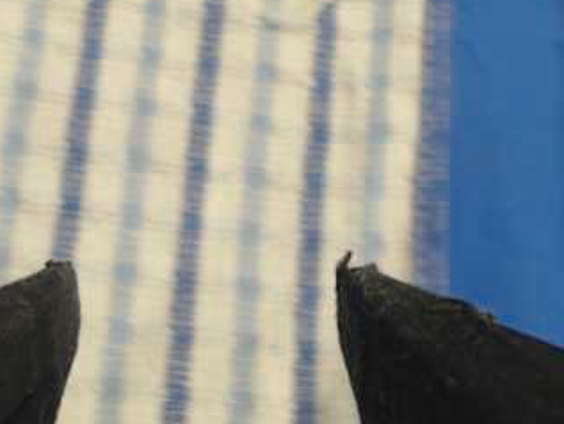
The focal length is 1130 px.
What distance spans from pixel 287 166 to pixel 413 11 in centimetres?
5.0

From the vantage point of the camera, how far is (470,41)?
27.6cm

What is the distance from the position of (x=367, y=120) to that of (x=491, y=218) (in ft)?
0.121

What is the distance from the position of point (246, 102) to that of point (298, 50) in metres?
0.018

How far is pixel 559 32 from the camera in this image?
28.3cm

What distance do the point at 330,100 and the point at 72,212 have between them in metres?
0.066

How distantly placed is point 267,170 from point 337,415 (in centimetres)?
5.7

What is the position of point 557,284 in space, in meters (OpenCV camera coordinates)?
(0.063, 0.017, 0.266)

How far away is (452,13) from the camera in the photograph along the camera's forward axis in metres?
0.277

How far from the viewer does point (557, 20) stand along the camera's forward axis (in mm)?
283

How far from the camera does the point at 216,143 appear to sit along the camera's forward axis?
10.12 inches

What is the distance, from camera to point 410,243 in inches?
10.29

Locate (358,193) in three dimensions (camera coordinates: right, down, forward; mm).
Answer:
(17, -4, 261)

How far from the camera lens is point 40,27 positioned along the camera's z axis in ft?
0.839

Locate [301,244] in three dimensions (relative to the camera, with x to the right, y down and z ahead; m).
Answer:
(0.004, 0.007, 0.255)

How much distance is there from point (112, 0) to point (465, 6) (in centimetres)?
8.5

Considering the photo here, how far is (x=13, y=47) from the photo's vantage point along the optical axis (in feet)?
0.829

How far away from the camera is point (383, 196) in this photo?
0.861ft
